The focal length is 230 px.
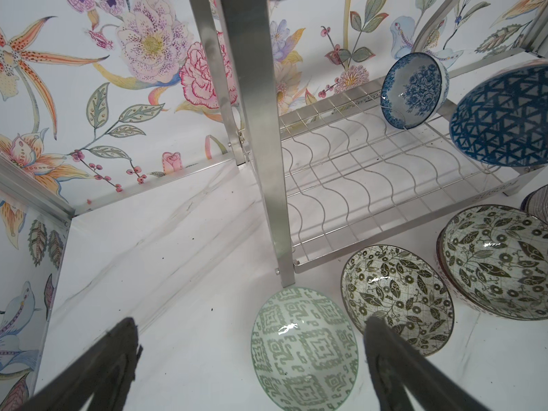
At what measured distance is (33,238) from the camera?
1.405ft

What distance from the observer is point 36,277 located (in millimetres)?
412

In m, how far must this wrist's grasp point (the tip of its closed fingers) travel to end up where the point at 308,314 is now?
0.246

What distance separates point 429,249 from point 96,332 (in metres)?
0.529

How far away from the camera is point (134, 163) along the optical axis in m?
0.491

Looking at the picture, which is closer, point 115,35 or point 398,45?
point 115,35

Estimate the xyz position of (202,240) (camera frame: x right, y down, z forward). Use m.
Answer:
(-0.132, 0.060, 0.414)

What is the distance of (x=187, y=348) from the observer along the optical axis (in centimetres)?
32.6

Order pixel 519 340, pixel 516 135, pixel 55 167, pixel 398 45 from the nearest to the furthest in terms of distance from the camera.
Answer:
pixel 516 135 → pixel 519 340 → pixel 55 167 → pixel 398 45

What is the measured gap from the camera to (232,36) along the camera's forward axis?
9.6 cm

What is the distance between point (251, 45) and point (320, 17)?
429 millimetres

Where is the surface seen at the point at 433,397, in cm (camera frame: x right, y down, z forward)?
(4.1, 4.7, 6.6)

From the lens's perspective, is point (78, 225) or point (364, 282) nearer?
point (364, 282)

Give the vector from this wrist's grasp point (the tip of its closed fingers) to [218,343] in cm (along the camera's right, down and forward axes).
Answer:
(-7.0, 13.5, 23.1)

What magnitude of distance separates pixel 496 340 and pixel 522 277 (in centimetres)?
7.6

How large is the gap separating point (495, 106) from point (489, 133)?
0.094ft

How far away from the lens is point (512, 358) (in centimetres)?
29.9

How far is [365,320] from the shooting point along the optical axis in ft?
1.023

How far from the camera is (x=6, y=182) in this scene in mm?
386

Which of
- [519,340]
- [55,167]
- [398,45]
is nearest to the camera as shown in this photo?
[519,340]

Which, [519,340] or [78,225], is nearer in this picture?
[519,340]

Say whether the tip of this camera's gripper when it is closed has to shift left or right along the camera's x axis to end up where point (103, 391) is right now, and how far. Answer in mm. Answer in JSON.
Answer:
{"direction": "left", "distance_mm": 48}

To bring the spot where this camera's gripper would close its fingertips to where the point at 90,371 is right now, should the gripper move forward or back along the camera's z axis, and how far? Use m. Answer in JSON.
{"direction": "back", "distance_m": 0.030}

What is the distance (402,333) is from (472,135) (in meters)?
0.247

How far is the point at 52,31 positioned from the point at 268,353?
516mm

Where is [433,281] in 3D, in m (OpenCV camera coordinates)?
(0.187, 0.085, 0.299)

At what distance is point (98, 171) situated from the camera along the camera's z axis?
1.549 ft
